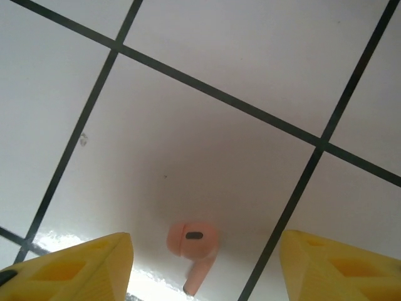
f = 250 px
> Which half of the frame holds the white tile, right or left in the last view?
Left.
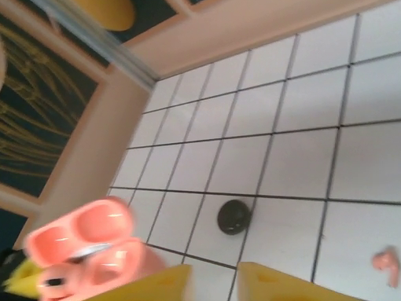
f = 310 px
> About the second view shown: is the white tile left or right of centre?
Right.
